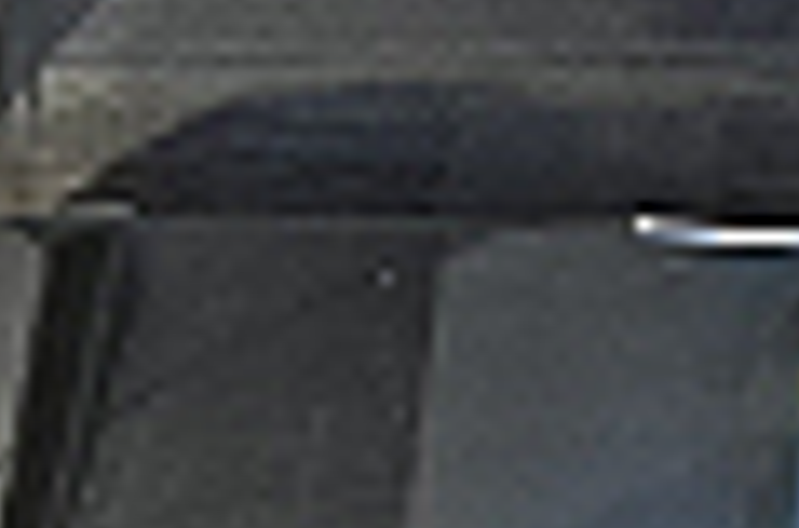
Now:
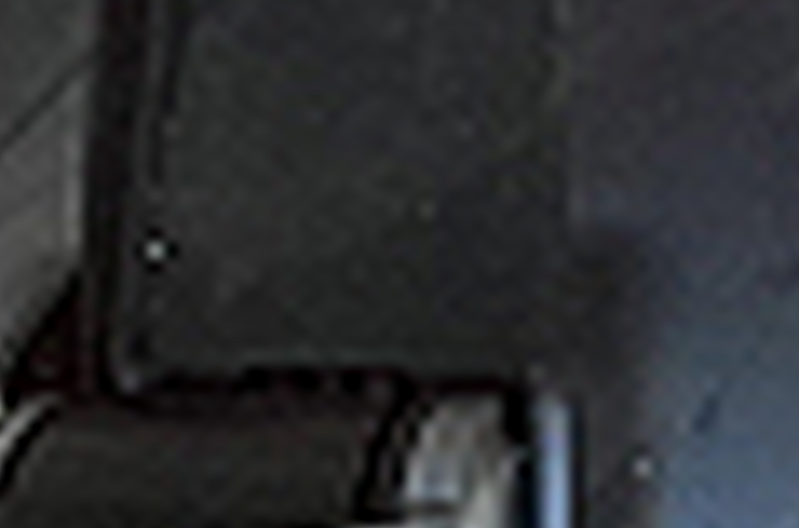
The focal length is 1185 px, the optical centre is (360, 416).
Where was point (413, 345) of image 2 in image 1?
out of view
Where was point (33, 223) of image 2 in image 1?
out of view
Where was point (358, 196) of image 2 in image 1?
out of view
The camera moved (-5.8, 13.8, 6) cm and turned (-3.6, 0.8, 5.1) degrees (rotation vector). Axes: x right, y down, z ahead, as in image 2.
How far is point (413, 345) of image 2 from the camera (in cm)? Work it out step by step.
Same point in image 1: out of view, so can't triangulate
Estimated depth ≈ 45.3 cm
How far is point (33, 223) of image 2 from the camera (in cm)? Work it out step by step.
Same point in image 1: out of view, so can't triangulate
Estimated depth ≈ 48.7 cm
